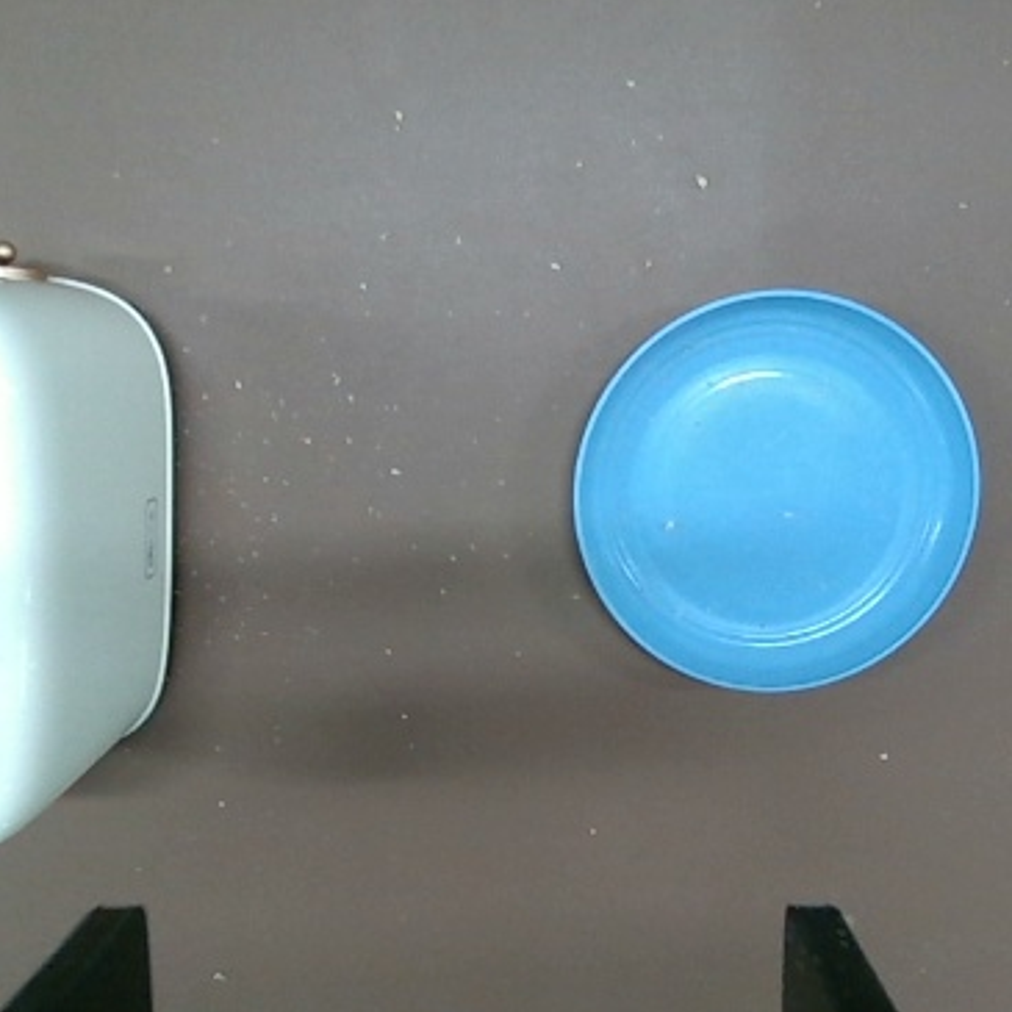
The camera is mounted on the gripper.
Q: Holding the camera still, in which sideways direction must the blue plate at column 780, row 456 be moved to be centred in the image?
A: left
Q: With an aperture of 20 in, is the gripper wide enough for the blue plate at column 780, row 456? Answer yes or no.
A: yes
